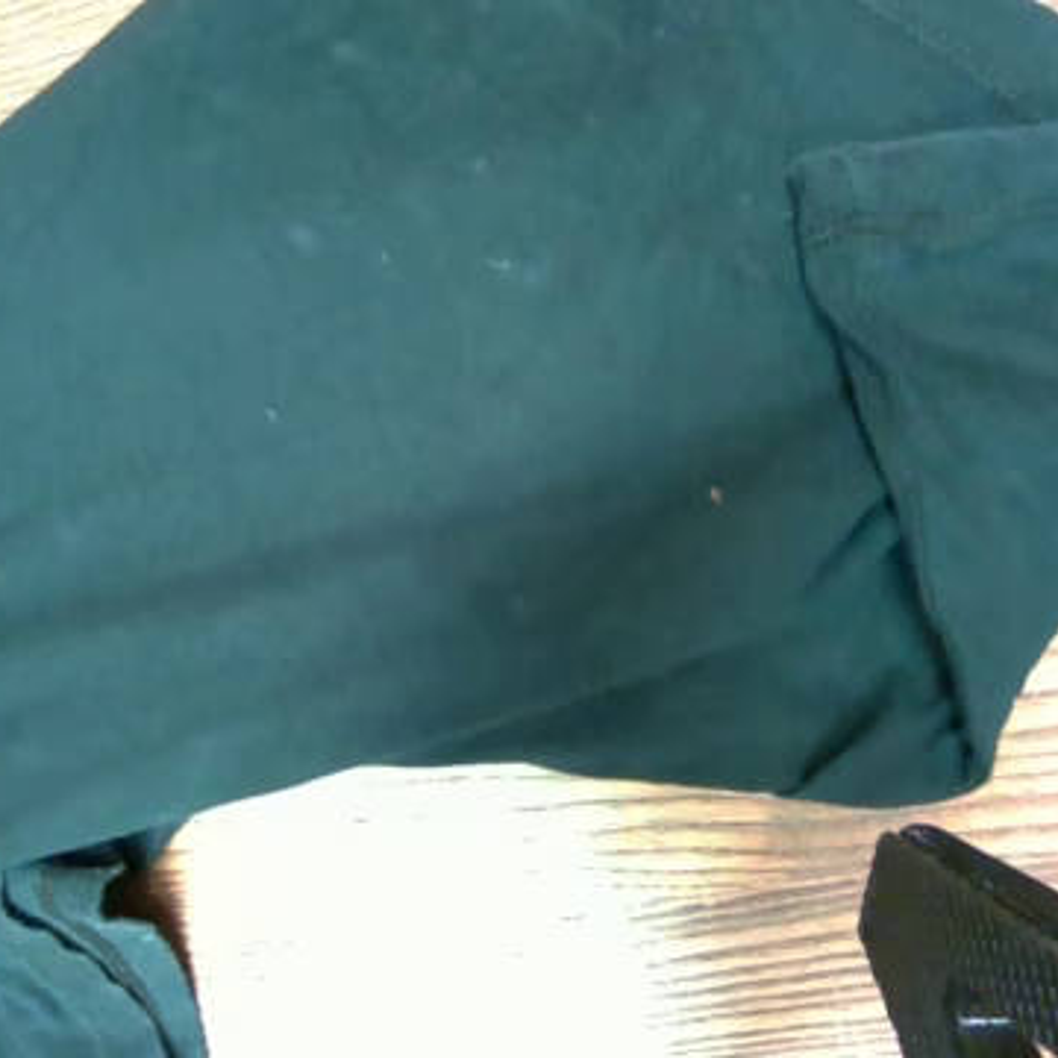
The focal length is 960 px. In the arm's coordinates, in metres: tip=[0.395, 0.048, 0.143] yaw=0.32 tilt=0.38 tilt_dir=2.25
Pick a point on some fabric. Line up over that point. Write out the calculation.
Fabric: at (492, 380)
Spot straight below the gripper: (505, 620)
Gap right in the image ≈ -0.004 m
Gap up in the image ≈ 0.061 m
Image right, in the arm's axes = (cos(yaw), sin(yaw)) = (cos(0.32), sin(0.32)) = (0.949, 0.315)
Image up, in the arm's axes = (-sin(yaw), cos(yaw)) = (-0.315, 0.949)
Move = gap right × image right + gap up × image up = -0.004 × (0.949, 0.315) + 0.061 × (-0.315, 0.949) = (-0.023, 0.057) m
Goal = tip + move = (0.395, 0.048) + (-0.023, 0.057) = (0.372, 0.105) m
Distance to move = √((-0.023)² + 0.057²) = 0.061 m
Already lined up (within 0.02 m)? 0.061 ≥ 0.02, so no
